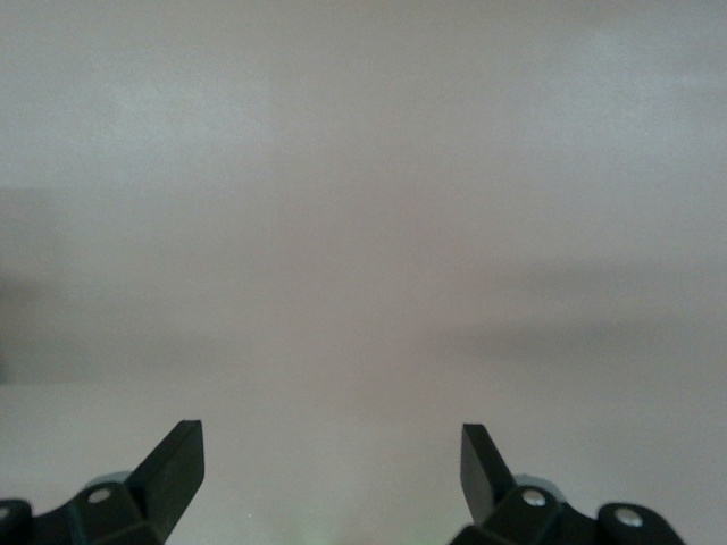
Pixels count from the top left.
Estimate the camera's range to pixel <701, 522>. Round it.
60 centimetres
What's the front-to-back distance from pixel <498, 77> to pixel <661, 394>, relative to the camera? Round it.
8 centimetres
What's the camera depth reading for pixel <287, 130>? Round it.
50 centimetres
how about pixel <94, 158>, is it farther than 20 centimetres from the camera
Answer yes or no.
yes
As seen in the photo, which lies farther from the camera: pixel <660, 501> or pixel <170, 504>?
pixel <660, 501>
